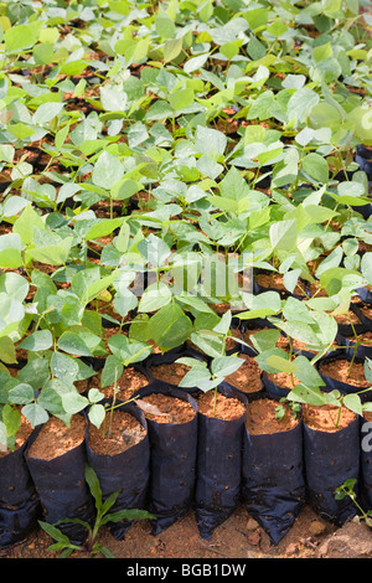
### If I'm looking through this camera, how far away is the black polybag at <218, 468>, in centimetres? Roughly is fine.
It's about 123cm away.

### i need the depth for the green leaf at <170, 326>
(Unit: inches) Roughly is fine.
About 49in from the camera.

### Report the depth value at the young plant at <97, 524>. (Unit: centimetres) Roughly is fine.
Somewhere near 120cm.

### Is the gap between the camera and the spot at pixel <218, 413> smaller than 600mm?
No

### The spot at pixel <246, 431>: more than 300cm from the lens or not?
No

